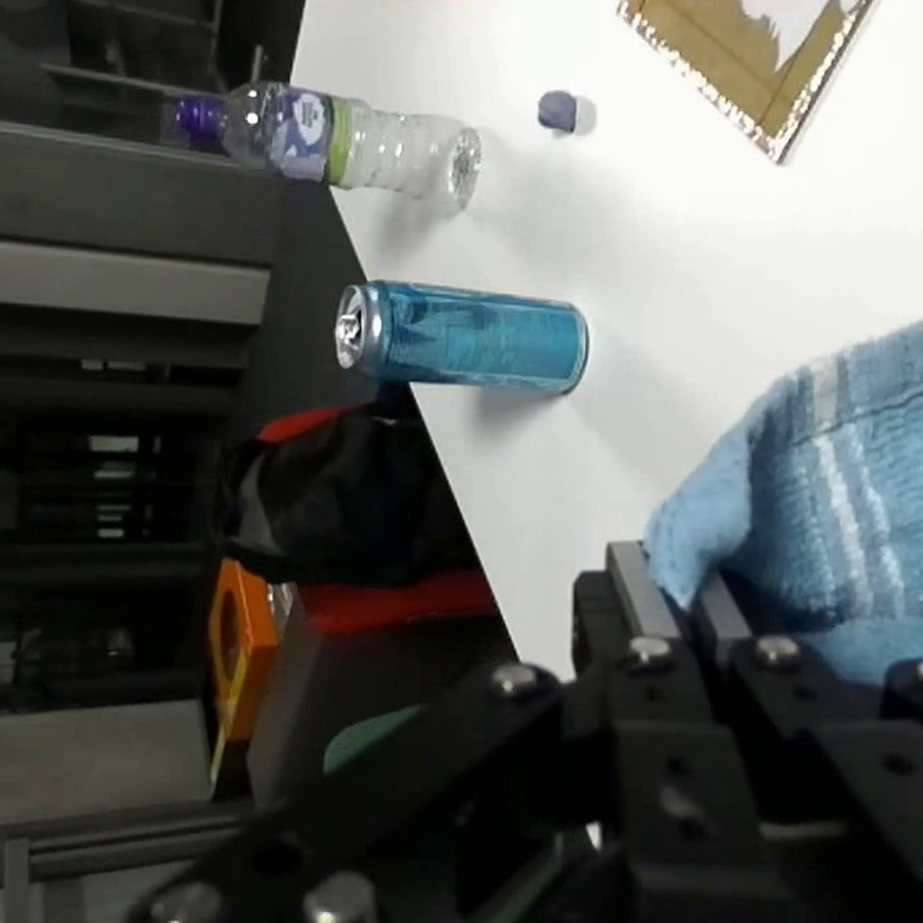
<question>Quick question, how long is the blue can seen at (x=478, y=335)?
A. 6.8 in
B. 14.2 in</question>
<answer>A.</answer>
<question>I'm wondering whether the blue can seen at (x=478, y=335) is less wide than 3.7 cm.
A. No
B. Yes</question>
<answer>A.</answer>
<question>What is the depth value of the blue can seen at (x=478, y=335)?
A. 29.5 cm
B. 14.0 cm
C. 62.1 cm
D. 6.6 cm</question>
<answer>C.</answer>
